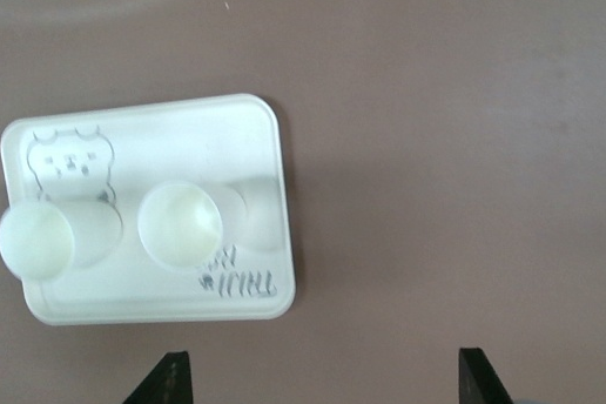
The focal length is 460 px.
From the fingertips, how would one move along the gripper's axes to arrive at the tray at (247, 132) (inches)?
Left: 3.6 inches, up: 3.4 inches, forward: 11.6 inches
